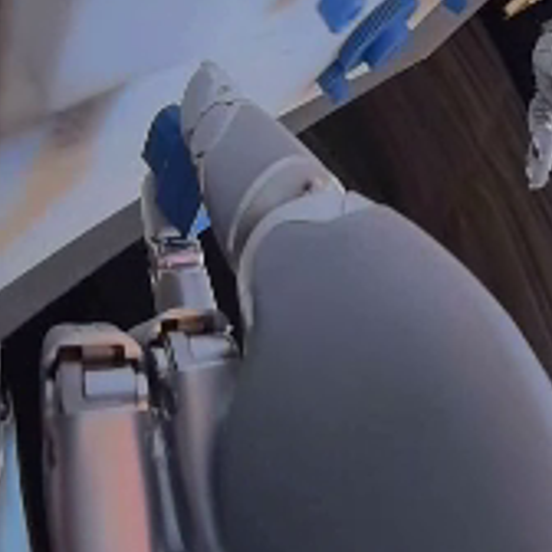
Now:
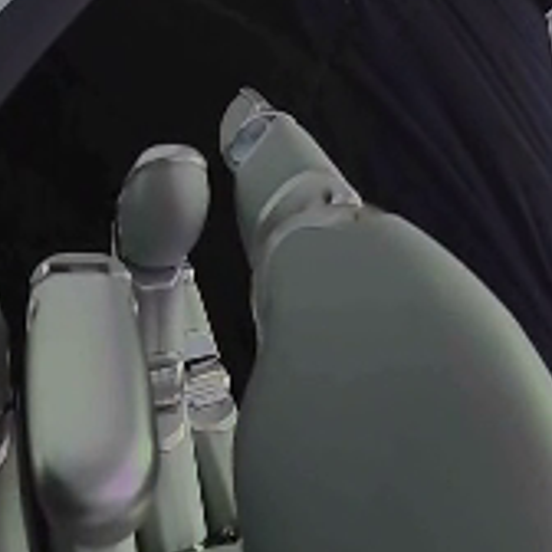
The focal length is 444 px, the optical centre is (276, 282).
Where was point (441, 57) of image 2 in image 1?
[514, 294]
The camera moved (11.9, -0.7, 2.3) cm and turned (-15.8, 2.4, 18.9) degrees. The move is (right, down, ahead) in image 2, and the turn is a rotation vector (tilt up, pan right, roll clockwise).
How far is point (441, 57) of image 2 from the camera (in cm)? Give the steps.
In image 1: (514, 294)
Lens distortion: too large to triangulate
Estimated depth ≈ 131.1 cm
